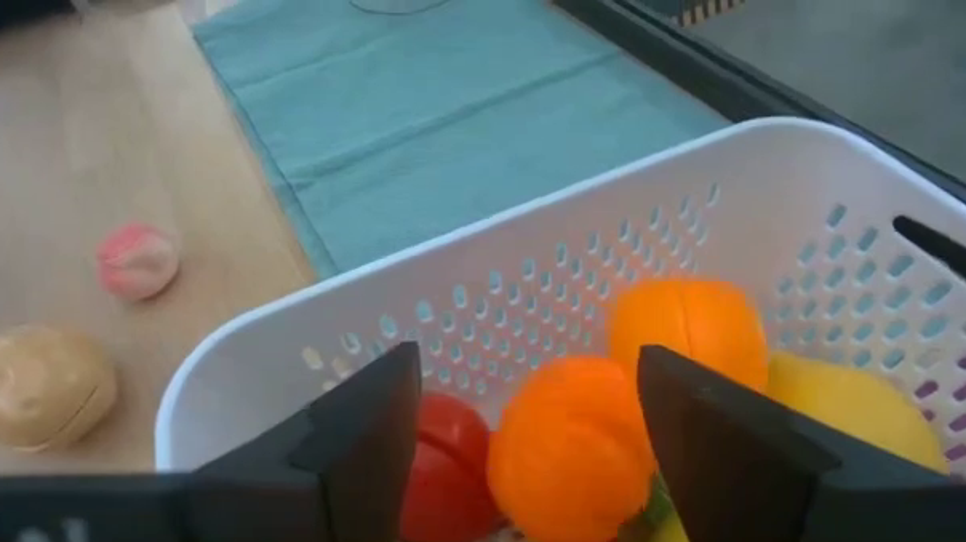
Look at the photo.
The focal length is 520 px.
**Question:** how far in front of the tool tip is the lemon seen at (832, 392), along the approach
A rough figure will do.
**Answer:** about 3 centimetres

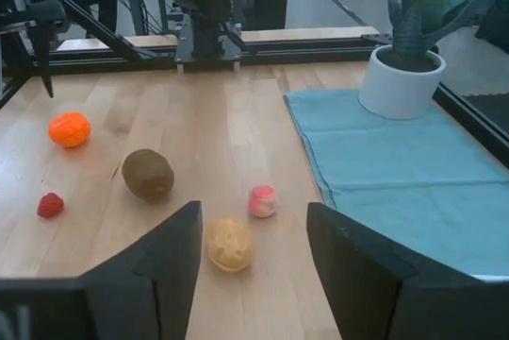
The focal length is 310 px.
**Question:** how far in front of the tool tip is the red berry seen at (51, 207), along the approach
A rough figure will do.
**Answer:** about 20 centimetres

